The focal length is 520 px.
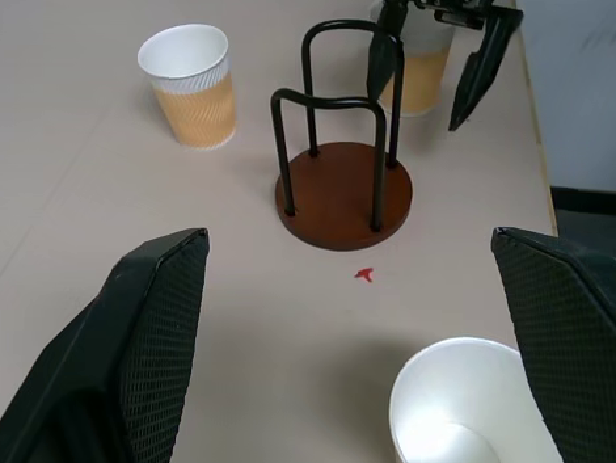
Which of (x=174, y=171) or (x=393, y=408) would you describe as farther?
(x=174, y=171)

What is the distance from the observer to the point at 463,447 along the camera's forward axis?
10.75 inches

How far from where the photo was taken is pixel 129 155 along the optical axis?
442 millimetres

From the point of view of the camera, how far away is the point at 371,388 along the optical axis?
1.005ft

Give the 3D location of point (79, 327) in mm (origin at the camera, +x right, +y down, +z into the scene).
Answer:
(-30, 12, 67)

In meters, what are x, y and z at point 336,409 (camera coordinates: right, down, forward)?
(0.016, 0.102, 0.300)

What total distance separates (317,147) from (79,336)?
1.205 ft

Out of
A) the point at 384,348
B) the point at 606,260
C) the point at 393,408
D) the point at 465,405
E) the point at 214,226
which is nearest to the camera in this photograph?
the point at 606,260

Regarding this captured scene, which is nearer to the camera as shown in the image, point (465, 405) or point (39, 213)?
point (465, 405)

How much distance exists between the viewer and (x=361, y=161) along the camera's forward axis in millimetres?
408

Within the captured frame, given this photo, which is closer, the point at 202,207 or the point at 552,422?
the point at 552,422

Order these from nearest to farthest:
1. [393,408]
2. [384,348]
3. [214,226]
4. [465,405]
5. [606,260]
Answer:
[606,260] < [393,408] < [465,405] < [384,348] < [214,226]

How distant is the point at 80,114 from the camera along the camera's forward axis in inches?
18.97

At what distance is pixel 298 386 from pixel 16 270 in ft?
0.751

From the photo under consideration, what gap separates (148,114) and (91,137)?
0.182ft

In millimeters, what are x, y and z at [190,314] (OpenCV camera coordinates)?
(-21, 15, 92)

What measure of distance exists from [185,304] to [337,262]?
0.904ft

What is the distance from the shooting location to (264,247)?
0.374 m

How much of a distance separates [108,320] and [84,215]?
1.216 feet

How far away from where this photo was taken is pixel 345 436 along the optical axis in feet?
0.956

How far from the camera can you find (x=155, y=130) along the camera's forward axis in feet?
1.505

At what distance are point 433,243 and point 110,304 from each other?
12.48 inches

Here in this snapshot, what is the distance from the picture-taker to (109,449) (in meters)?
0.063
